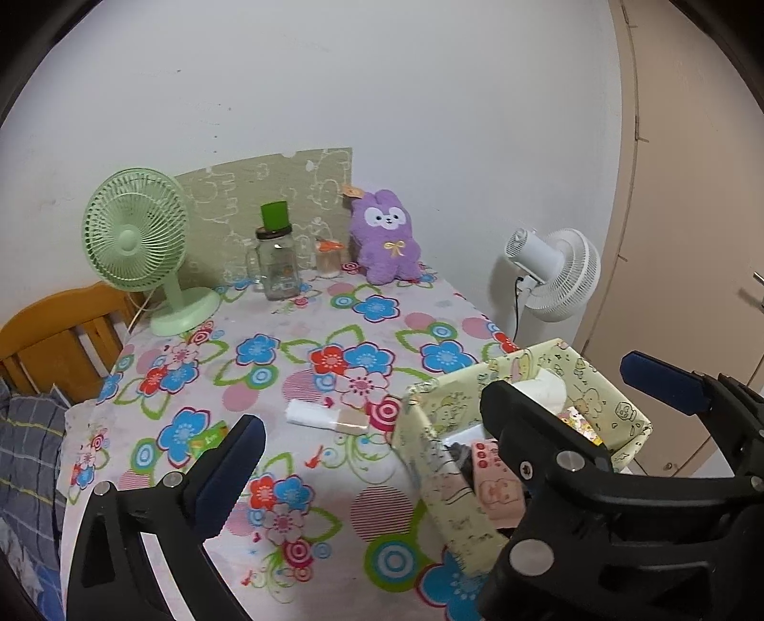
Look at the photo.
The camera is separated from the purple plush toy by 23 inches.
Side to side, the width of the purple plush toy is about 5 inches.
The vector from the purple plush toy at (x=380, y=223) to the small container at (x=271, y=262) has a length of 9 inches.
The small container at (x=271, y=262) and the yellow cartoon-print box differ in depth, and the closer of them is the yellow cartoon-print box.
